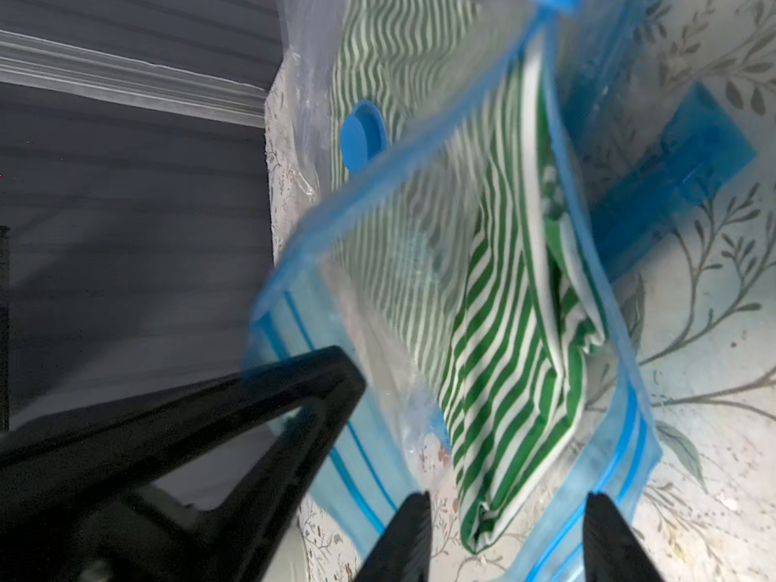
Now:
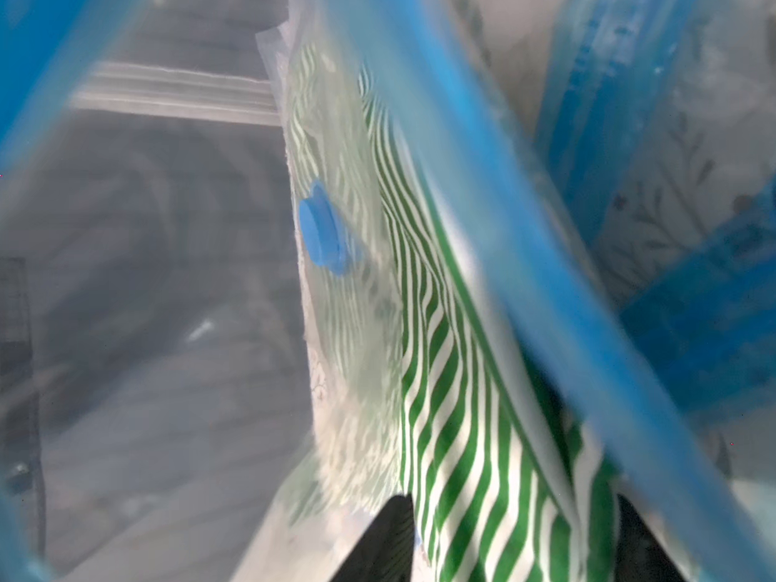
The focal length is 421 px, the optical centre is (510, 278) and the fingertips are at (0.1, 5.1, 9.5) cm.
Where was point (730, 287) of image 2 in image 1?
[639, 188]
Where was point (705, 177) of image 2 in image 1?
[632, 138]
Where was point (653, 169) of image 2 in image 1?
[606, 138]
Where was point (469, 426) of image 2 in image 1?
[496, 313]
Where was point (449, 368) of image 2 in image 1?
[484, 279]
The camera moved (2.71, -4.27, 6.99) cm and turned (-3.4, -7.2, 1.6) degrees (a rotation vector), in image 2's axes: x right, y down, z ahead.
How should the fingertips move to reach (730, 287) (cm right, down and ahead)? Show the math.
Match in image 1: (639, 188)
Lens distortion: small, but non-square pixels can throw off triangulation
Estimated depth ≈ 8.0 cm
Right of the camera = (x - centre x) × depth / focal length = (730 - 510) × 8.0 / 421 = 4.2 cm
Down from the camera = (y - centre y) × depth / focal length = (287 - 278) × 8.0 / 421 = 0.2 cm
Offset = (right, down, depth) - fingertips = (4.2, 0.2, 8.0) - (0.1, 5.1, 9.5) = (4.1, -4.9, -1.5) cm
Would closing now pinch that exact spot? no
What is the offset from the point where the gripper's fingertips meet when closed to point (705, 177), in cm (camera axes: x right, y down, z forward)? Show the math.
Match in image 1: (632, 138)
Lens distortion: small, but non-square pixels can throw off triangulation
Estimated depth ≈ 8.2 cm
Right of the camera ≈ 3.8 cm
Down from the camera ≈ -1.8 cm
Offset = (right, down, depth) - fingertips = (3.8, -1.8, 8.2) - (0.1, 5.1, 9.5) = (3.7, -6.9, -1.3) cm
Would closing now pinch that exact spot? no
